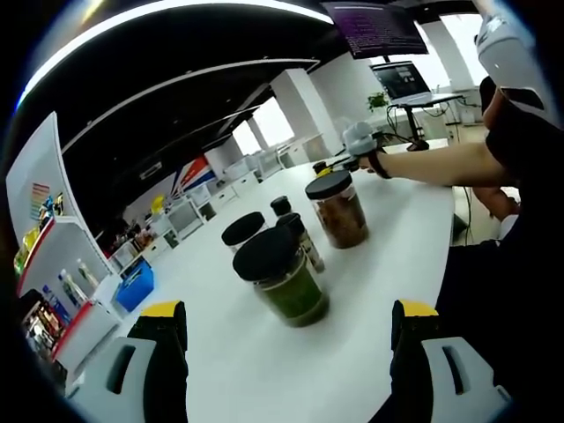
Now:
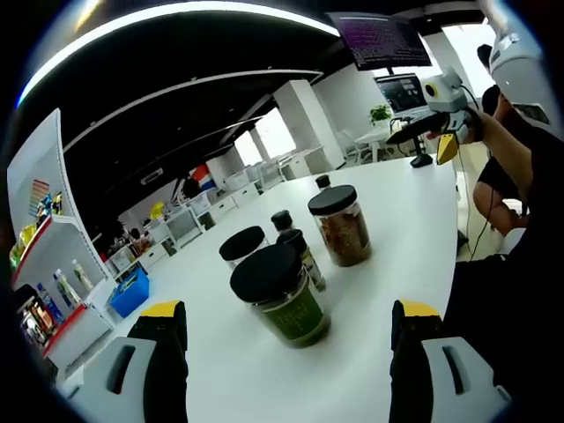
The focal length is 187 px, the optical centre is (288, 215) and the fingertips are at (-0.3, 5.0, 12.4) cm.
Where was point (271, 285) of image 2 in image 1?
[271, 265]
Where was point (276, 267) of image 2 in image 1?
[275, 248]
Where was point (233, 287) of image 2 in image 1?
[236, 269]
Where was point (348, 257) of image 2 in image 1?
[345, 239]
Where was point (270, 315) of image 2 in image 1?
[270, 294]
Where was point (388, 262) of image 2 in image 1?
[384, 243]
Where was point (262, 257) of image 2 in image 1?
[262, 239]
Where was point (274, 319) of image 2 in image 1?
[274, 297]
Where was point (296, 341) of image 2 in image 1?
[295, 319]
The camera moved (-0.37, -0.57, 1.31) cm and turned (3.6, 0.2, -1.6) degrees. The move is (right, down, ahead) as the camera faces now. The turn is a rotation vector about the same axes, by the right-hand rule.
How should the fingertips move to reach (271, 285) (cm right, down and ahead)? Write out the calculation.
Match in image 1: (271, 265)
Lens distortion: too large to triangulate
Depth: about 16.4 cm
Right of the camera: about -1.6 cm
Down from the camera: about 6.5 cm
Offset = (right, down, depth) - fingertips = (-1.6, 6.5, 16.4) - (-0.3, 5.0, 12.4) = (-1.3, 1.5, 4.0) cm
Would the fingertips close on that exact spot? no
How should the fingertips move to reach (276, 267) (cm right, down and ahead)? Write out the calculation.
Match in image 1: (275, 248)
Lens distortion: small
Without the rotation = (275, 248) rotated by (-3.6, -0.2, 1.6) degrees = (273, 260)
Disparity in y = 260 - 267 = -7 px, too small to triangulate
Depth: about 18.5 cm
Right of the camera: about -1.3 cm
Down from the camera: about 5.3 cm
Offset = (right, down, depth) - fingertips = (-1.3, 5.3, 18.5) - (-0.3, 5.0, 12.4) = (-1.0, 0.3, 6.1) cm
Would the fingertips close on that exact spot? no
